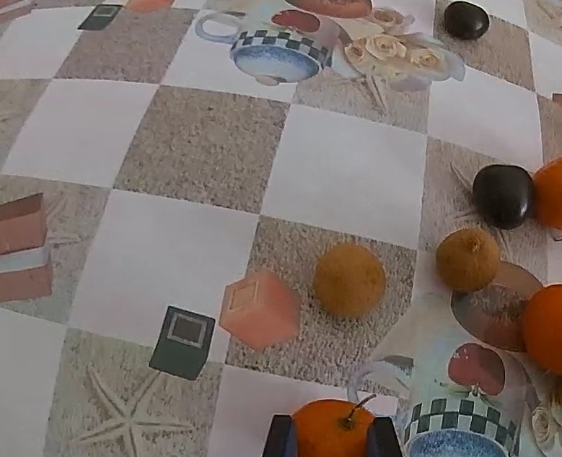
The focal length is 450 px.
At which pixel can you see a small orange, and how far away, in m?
[332,450], 0.113 m

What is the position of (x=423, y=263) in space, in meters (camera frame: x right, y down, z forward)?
(0.059, 0.014, 0.176)

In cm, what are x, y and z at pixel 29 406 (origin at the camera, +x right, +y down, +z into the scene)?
(-10.2, 6.4, 14.6)

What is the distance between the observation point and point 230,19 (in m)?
0.230

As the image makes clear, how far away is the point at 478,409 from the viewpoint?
15.0 centimetres

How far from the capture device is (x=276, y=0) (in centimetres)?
23.8

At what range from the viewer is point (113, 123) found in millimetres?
199

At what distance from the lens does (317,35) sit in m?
0.226

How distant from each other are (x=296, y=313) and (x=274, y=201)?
0.157 feet

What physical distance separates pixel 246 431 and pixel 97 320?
0.072m

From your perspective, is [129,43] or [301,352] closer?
[301,352]

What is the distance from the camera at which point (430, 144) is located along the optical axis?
0.201 m

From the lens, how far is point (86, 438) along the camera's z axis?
0.142m

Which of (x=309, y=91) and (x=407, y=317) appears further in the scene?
(x=309, y=91)

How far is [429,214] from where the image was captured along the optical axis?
0.607 ft

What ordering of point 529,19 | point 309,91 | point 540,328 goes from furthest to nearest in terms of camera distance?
point 529,19 > point 309,91 > point 540,328

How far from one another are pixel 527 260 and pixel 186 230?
14.9 centimetres

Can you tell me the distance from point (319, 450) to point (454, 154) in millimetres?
149
